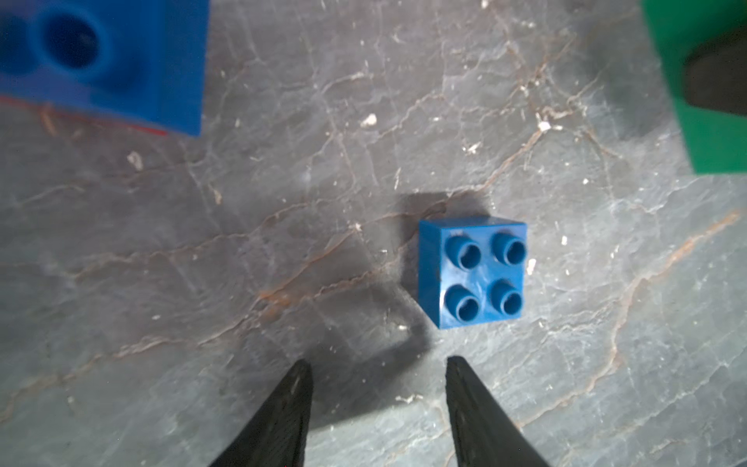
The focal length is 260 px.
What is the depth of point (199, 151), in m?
0.08
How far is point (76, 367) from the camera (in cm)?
8.0
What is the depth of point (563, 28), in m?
0.10
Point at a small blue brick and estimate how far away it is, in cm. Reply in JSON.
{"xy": [473, 251], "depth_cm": 8.6}
